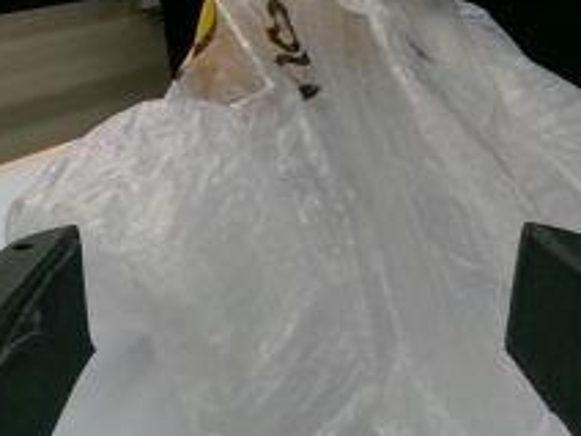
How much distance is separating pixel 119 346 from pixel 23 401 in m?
0.241

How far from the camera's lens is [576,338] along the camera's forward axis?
8.5 cm

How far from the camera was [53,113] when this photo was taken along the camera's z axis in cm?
173.2

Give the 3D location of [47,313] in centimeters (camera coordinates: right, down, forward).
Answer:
(-3.5, 1.4, 8.2)

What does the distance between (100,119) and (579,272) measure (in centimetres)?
194.1

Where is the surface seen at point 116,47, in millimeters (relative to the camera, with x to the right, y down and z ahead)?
(-560, -544, 1858)

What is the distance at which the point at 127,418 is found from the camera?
10.30 inches

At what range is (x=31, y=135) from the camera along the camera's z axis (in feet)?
5.560

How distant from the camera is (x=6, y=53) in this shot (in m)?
1.562

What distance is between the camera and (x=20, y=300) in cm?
7.5

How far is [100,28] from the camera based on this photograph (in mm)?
1786

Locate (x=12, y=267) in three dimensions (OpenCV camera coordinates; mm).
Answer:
(-40, 7, 83)

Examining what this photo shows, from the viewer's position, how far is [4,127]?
1611 mm

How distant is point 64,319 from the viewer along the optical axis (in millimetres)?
88

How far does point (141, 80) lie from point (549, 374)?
2.030 m
